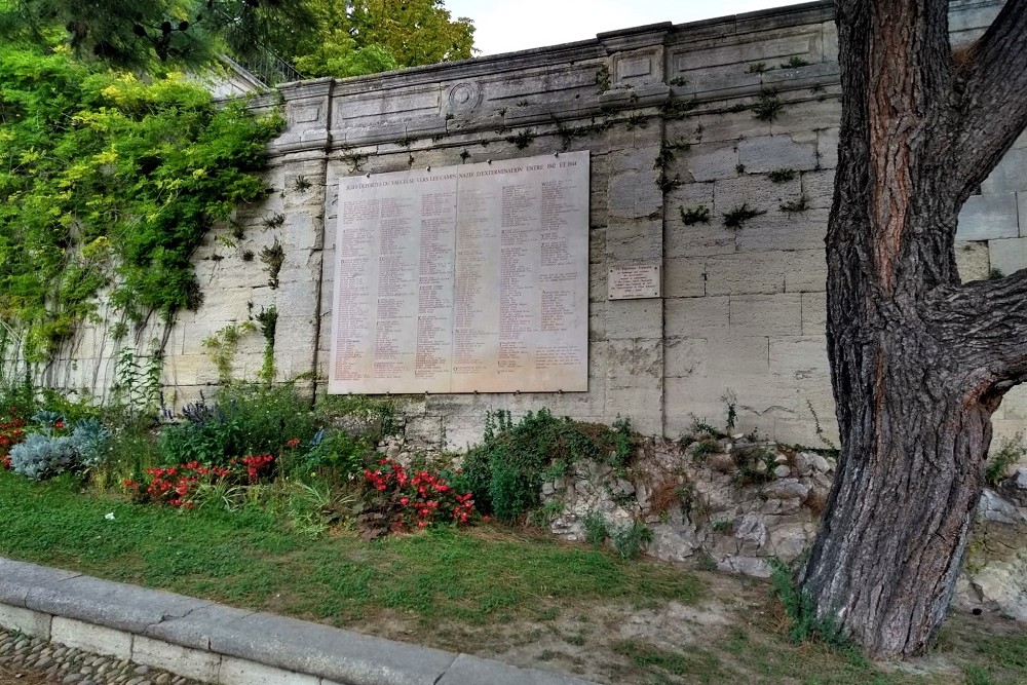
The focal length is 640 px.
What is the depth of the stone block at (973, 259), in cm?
485.9
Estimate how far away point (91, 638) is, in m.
3.088
